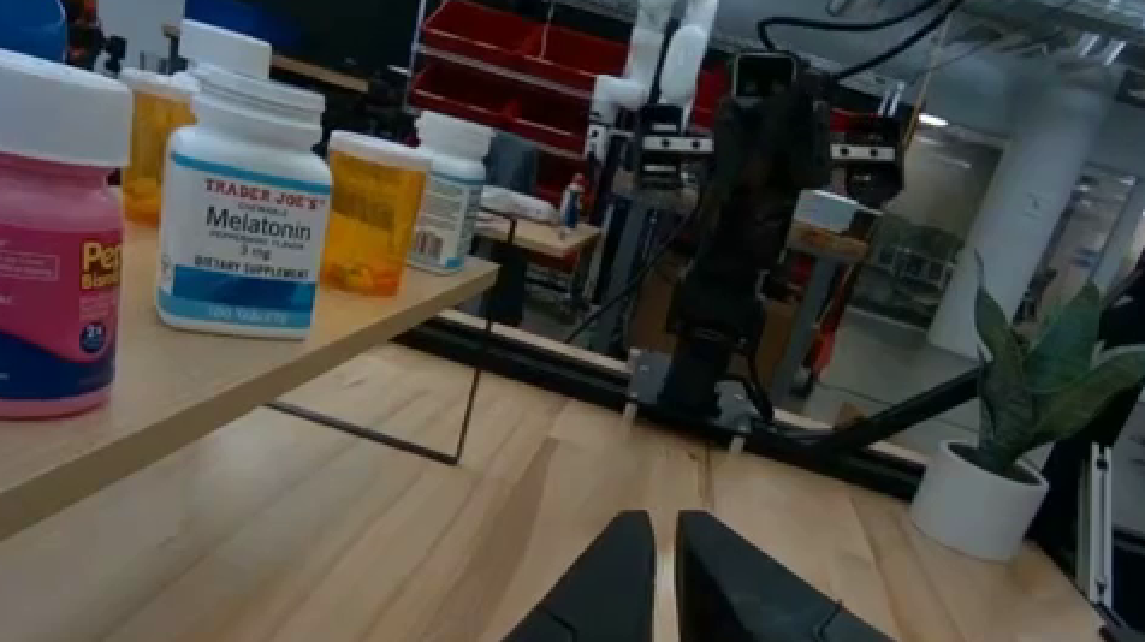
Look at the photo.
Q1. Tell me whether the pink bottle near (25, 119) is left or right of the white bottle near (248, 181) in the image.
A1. Left.

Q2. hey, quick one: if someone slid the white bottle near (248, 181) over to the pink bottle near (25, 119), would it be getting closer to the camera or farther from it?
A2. Closer.

